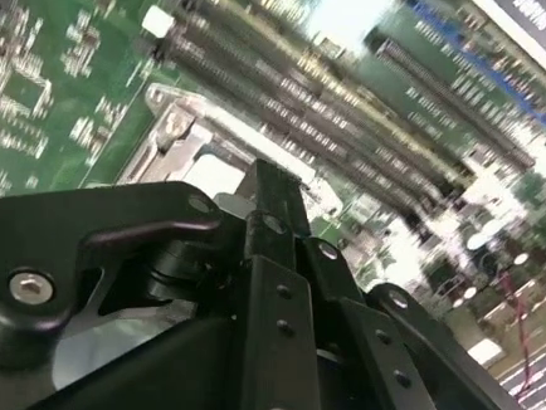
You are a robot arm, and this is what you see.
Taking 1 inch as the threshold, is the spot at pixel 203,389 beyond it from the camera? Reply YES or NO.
YES.
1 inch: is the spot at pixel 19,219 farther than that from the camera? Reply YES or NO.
YES.
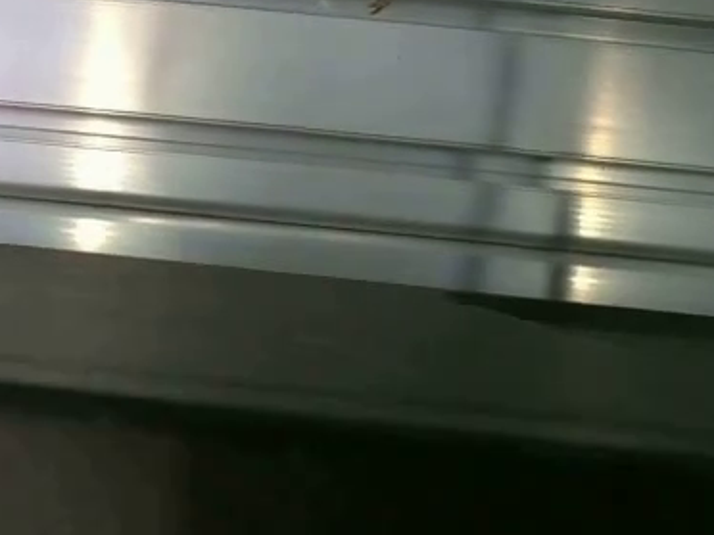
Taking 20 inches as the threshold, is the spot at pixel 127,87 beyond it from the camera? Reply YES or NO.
NO.
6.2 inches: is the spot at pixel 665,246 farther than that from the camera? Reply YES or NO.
YES.
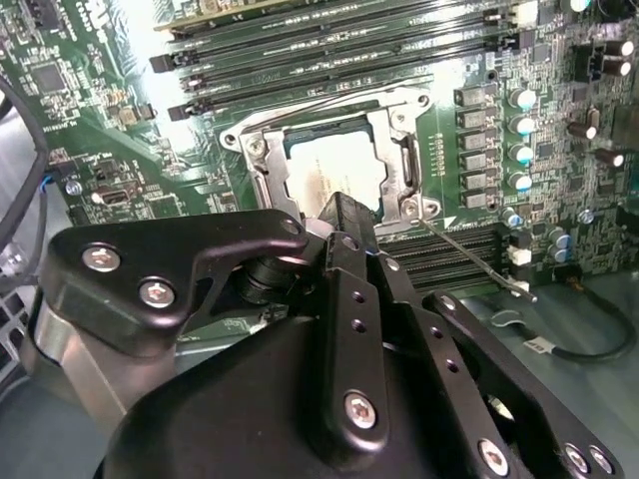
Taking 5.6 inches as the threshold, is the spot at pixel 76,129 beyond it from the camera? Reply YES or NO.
YES.
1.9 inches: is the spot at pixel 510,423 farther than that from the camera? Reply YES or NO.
YES.
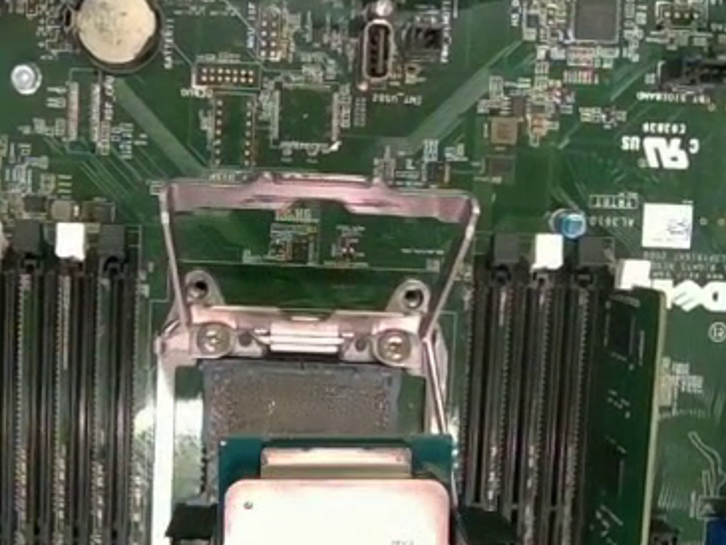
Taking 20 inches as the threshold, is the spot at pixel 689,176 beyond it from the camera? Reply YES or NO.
NO.
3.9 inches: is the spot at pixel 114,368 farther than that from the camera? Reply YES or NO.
YES.
